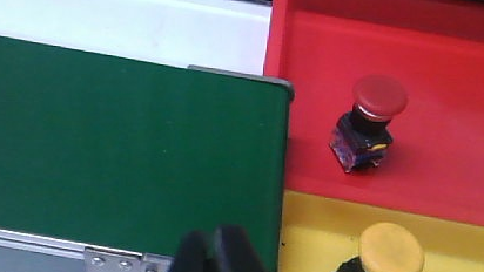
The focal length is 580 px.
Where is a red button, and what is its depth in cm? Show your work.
Position in the image: (381, 95)
Opposite edges: (354, 97), (407, 97)
Size in pixels = 407 − 354 = 53 px
Actual size ≈ 3.7 cm
Depth = focal length × actual size ÷ size in pixels = 580 × 3.7 ÷ 53 = 40.5 cm
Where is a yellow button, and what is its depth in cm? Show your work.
Position in the image: (391, 253)
Opposite edges: (360, 254), (423, 254)
Size in pixels = 423 − 360 = 63 px
Actual size ≈ 3.6 cm
Depth = focal length × actual size ÷ size in pixels = 580 × 3.6 ÷ 63 = 33.1 cm
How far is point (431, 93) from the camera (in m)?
0.527
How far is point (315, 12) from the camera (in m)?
0.576
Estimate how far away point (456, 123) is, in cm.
50.5
